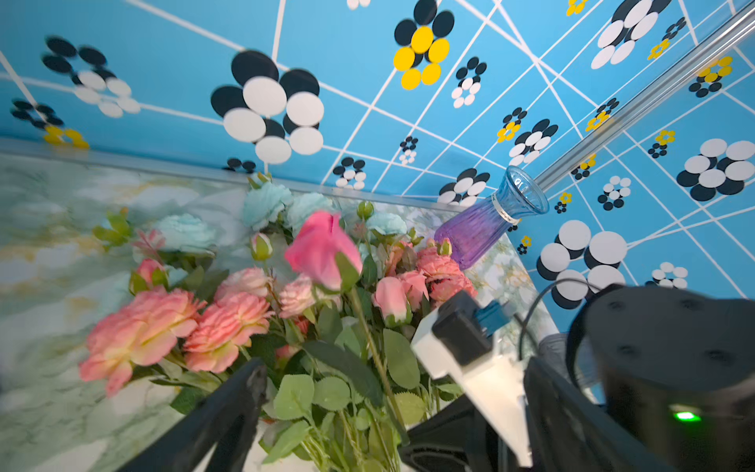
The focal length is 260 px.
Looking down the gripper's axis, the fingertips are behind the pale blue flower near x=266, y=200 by 280 millimetres.
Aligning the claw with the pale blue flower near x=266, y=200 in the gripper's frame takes 174 millimetres left and 54 millimetres down.
